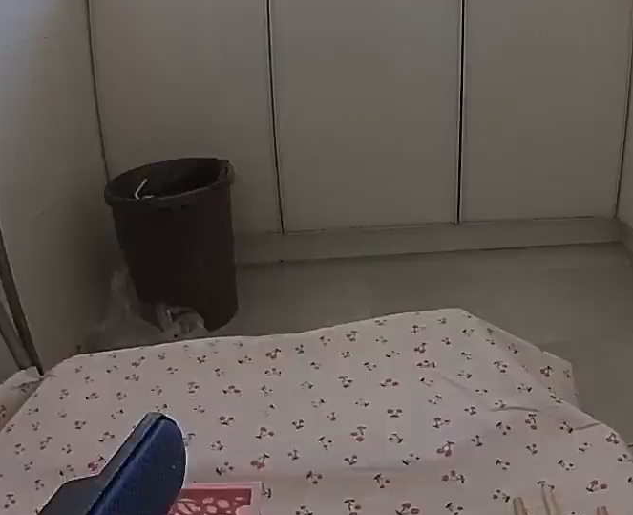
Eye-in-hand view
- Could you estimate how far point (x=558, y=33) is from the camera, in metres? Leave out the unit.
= 1.128
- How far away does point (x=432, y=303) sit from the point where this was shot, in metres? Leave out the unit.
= 1.194
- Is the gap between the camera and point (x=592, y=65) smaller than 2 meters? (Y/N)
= Y
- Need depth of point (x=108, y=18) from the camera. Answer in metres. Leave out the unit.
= 1.142
